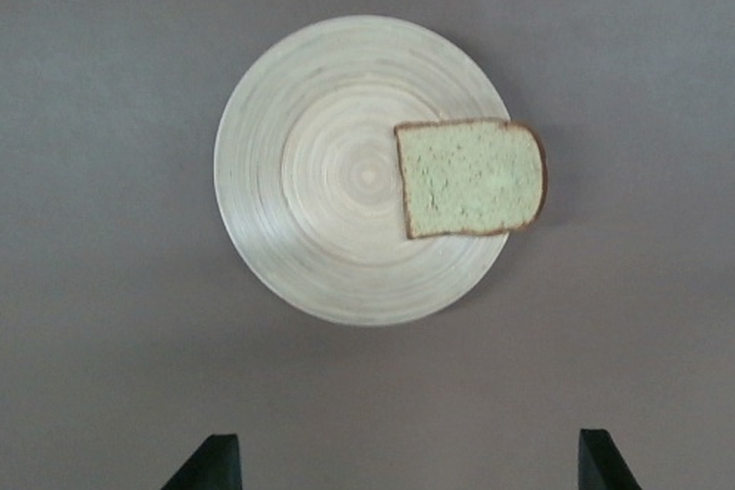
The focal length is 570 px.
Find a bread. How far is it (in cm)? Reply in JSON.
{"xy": [471, 171], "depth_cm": 54.1}
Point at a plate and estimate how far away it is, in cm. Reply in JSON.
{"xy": [307, 179], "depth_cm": 58.8}
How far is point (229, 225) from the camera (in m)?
0.577
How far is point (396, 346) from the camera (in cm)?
63.0
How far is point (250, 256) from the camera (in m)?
0.583
